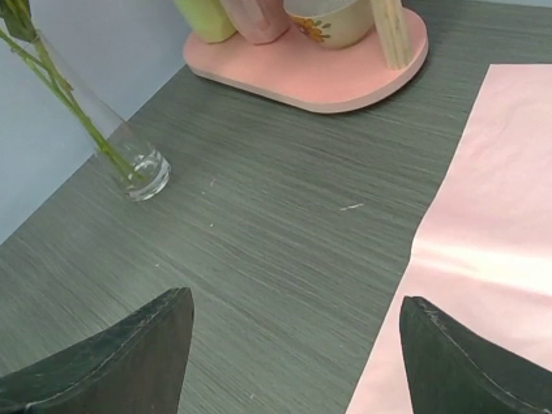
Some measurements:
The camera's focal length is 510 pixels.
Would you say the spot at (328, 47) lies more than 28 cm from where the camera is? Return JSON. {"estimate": true}
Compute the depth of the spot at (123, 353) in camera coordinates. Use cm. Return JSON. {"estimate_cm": 9.6}
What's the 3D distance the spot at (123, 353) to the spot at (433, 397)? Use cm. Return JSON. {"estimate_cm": 6.6}
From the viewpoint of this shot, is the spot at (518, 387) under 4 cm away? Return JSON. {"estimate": false}
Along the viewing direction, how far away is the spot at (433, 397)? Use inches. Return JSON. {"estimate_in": 4.2}
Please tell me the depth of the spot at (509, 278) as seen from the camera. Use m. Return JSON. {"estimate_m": 0.385}
